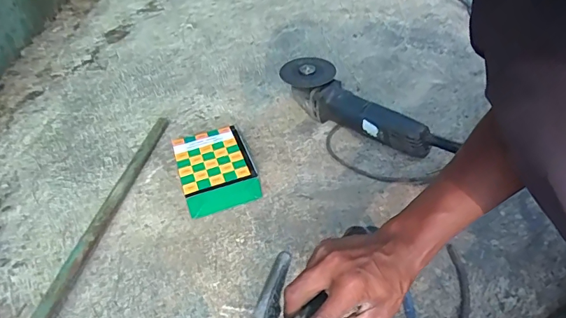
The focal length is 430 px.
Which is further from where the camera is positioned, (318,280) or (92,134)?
(92,134)

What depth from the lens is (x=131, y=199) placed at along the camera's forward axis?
0.698m

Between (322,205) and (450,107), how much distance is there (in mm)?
353

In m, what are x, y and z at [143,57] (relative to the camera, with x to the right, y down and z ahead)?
(-0.361, -0.264, 1.116)

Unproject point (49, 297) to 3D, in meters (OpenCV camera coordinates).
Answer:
(-0.290, 0.172, 0.536)

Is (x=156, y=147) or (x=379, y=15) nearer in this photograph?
(x=156, y=147)

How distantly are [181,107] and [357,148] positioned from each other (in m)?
0.391

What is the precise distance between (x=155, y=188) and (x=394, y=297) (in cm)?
47.0

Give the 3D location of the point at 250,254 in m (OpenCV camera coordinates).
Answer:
(-0.045, 0.132, 0.595)

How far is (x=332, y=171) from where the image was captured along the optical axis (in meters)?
0.708

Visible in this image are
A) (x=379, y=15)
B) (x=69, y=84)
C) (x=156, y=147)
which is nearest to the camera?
(x=156, y=147)

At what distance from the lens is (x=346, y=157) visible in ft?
2.414

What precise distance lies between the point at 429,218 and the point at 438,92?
52.9 cm

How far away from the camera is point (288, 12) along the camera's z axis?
128.8 centimetres

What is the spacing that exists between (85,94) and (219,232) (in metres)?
0.572

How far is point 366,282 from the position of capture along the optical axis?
36.1cm

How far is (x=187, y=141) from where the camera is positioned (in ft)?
2.424

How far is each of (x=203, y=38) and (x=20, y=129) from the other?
1.681 feet

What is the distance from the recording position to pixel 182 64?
107.3cm

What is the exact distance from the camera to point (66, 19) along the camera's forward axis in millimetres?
1362

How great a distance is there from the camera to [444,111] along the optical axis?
0.813 m

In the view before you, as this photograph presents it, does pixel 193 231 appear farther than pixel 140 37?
No

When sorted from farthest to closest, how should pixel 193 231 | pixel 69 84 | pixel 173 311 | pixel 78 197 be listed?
pixel 69 84, pixel 78 197, pixel 193 231, pixel 173 311
